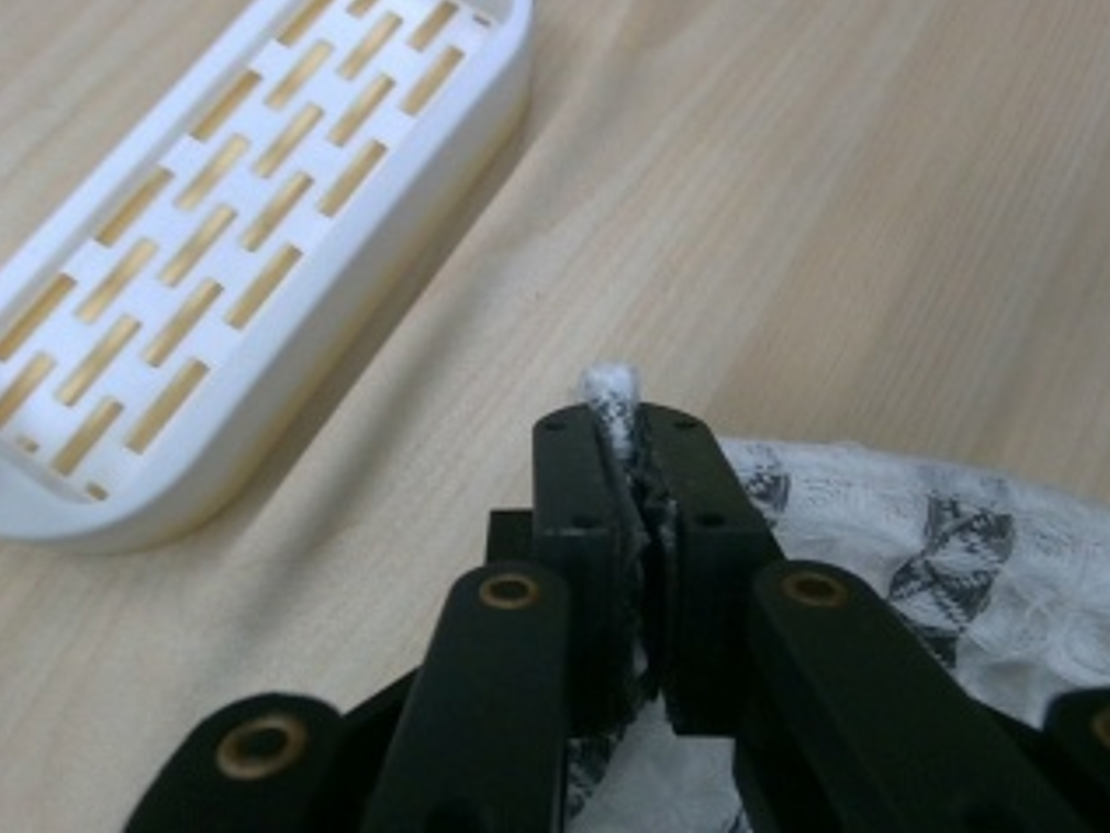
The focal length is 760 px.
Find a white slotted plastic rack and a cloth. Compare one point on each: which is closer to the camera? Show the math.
White slotted plastic rack: at (117, 376), depth ≈ 14.9 cm
Cloth: at (1055, 600), depth ≈ 9.6 cm
Comparison: 9.6 < 14.9
Closer: cloth
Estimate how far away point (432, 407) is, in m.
0.163
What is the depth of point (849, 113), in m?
0.187
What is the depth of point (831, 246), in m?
0.177
